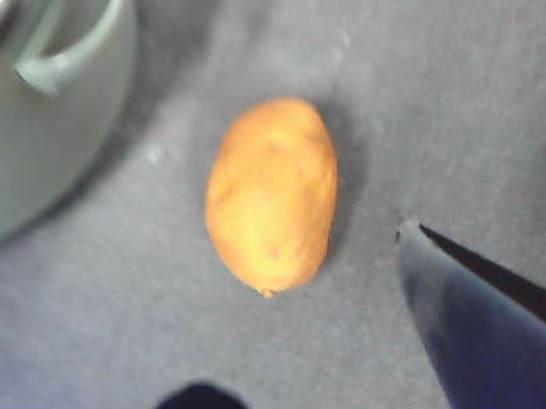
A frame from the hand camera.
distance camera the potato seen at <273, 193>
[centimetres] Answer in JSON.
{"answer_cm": 26.9}
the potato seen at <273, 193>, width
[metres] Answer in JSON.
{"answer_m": 0.062}
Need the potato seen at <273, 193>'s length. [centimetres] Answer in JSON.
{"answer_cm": 9.5}
